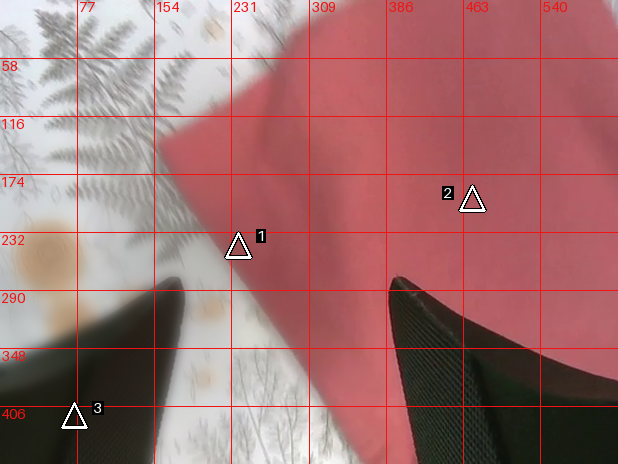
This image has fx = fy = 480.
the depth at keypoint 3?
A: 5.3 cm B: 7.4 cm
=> B: 7.4 cm
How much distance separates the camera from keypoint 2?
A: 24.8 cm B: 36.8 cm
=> A: 24.8 cm
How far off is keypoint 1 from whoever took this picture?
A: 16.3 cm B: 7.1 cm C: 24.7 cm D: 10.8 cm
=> C: 24.7 cm
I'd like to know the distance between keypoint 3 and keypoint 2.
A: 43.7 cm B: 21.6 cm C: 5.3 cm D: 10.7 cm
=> B: 21.6 cm
